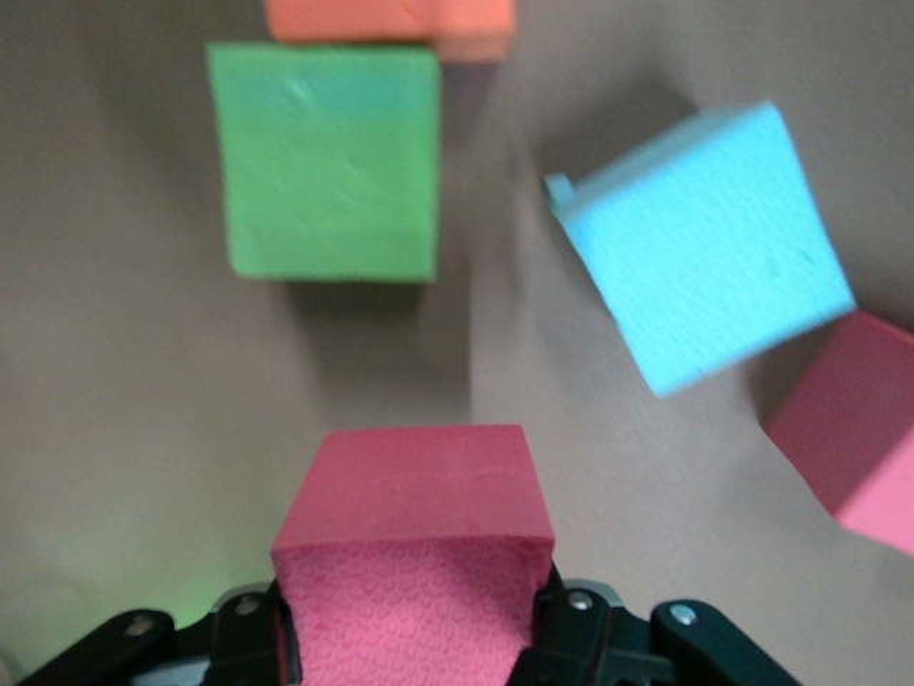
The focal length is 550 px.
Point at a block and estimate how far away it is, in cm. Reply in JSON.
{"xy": [700, 239], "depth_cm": 14.6}
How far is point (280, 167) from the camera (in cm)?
14.9
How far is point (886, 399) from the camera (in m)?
0.173
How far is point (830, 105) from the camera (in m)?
0.187
